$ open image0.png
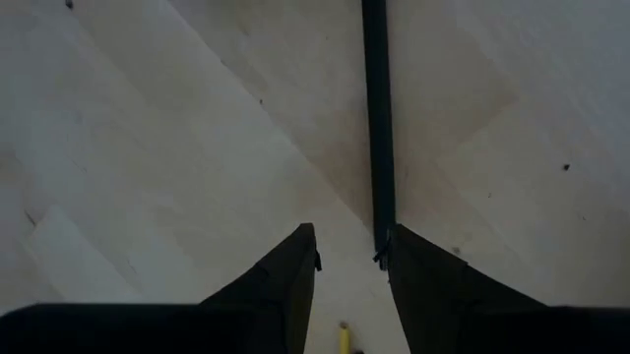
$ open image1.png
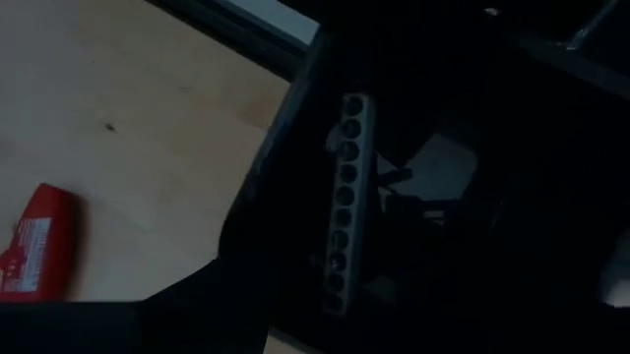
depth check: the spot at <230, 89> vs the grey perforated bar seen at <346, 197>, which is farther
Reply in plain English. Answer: The spot at <230, 89> is further.
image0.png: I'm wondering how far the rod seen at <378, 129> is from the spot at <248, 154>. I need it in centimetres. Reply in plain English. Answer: It's about 5.9 cm.
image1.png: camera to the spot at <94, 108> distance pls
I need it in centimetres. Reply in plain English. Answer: It's roughly 19.7 cm from the lens.
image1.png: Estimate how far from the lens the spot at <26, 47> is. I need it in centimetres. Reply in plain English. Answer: 20.6 cm, roughly.
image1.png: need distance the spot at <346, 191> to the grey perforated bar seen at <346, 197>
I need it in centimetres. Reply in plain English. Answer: That's roughly 0.2 cm.
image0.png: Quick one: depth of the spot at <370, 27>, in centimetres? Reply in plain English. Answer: 13.0 cm.
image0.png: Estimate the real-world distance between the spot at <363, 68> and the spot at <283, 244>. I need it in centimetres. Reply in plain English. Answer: approx 8.5 cm
